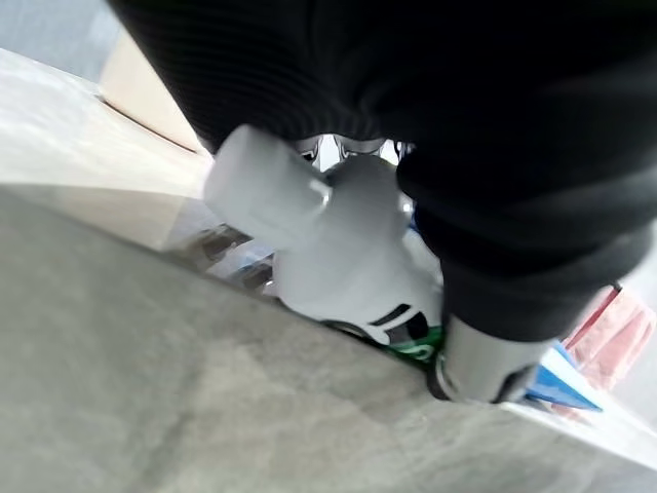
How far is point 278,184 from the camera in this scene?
0.075m

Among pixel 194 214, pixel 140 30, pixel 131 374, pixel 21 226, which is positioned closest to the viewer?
pixel 140 30

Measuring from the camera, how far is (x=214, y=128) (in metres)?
0.082

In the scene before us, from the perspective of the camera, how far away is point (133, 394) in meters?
0.105

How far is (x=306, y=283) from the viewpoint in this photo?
9.3 cm

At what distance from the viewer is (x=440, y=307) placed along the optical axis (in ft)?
0.336

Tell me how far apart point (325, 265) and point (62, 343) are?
8.0 cm

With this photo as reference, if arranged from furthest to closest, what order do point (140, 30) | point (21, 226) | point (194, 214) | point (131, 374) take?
1. point (194, 214)
2. point (131, 374)
3. point (21, 226)
4. point (140, 30)

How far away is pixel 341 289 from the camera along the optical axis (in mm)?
91

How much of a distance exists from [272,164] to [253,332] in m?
0.057

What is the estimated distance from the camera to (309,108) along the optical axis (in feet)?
0.233

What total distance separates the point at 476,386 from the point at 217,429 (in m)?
0.091

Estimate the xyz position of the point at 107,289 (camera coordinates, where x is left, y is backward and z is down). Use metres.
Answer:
(0.065, -0.091, 0.007)

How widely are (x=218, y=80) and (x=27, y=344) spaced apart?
92mm

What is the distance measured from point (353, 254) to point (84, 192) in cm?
8.4

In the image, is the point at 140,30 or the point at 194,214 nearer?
the point at 140,30

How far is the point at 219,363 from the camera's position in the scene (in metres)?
0.106

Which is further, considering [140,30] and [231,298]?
[231,298]

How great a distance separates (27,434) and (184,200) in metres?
0.097

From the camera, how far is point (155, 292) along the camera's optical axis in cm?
9.4

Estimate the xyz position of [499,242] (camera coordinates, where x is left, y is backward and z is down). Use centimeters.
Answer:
(-3.1, -6.1, -0.4)

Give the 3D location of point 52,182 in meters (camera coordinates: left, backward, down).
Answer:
(0.081, -0.091, -0.024)
